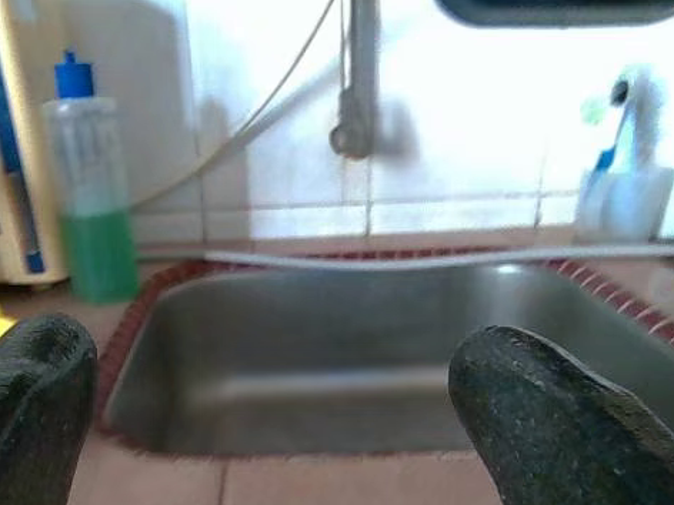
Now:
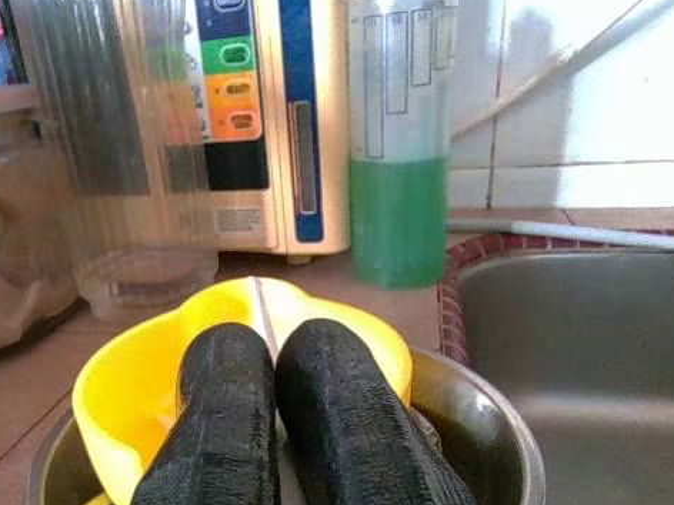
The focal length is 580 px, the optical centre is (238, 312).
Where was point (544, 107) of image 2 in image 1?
[231, 167]
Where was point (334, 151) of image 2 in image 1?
[46, 208]
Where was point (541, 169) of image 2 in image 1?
[236, 211]
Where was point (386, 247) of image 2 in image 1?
[88, 276]
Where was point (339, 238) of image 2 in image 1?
[59, 270]
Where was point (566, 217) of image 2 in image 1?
[251, 246]
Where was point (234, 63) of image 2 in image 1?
out of view
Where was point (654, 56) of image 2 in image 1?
[294, 135]
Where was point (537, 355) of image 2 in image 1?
[233, 349]
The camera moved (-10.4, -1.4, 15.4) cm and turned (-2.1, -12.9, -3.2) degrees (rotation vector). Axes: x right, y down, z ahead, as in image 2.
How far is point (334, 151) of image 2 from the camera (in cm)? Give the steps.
Same point in image 1: (46, 208)
Lens distortion: small
With the camera's turn undone = (46, 208) rotated by (2.1, 12.9, 3.2) degrees = (188, 184)
Disparity in x = 188 - 334 = -146 px
Pixels from centre = 188 - 238 = -50 px
Depth = (focal length × move right - pixels from centre × move ahead) / disparity = (580 × (-10.4) - (-50) × 15.4) / (-146) = (-6032 - (-770)) / (-146) = -5262 / (-146) = 36.0 cm
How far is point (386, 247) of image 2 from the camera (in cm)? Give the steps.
Same point in image 1: (88, 276)
Lens distortion: small
With the camera's turn undone = (88, 276) rotated by (2.1, 12.9, 3.2) degrees = (224, 251)
Disparity in x = 224 - 386 = -162 px
Pixels from centre = 224 - 238 = -14 px
Depth = (focal length × move right - pixels from centre × move ahead) / disparity = (580 × (-10.4) - (-14) × 15.4) / (-162) = (-6032 - (-215.6)) / (-162) = -5816.4 / (-162) = 35.9 cm
